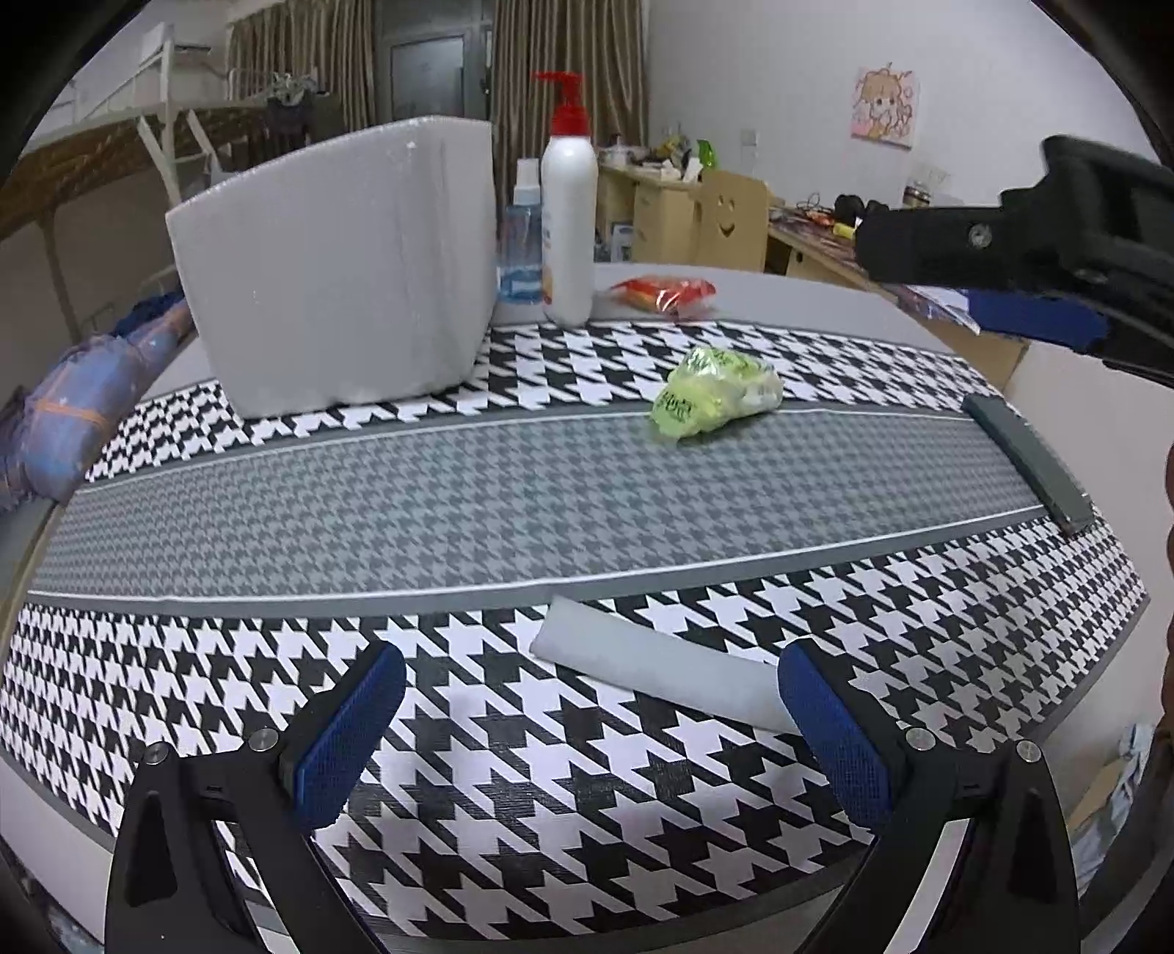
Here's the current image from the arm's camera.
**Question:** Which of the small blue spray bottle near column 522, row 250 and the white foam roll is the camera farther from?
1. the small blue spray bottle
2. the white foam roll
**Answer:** 1

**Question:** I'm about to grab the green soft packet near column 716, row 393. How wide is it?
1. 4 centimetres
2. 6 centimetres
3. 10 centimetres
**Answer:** 1

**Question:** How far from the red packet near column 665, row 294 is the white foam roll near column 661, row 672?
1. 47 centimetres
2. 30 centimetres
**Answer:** 2

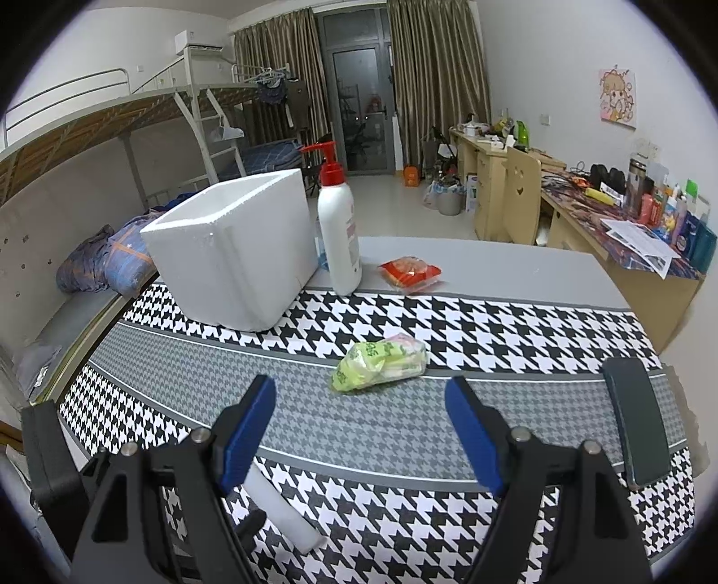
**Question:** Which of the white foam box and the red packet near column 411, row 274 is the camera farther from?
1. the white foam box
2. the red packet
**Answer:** 2

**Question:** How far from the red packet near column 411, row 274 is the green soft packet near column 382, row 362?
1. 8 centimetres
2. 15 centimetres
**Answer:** 2

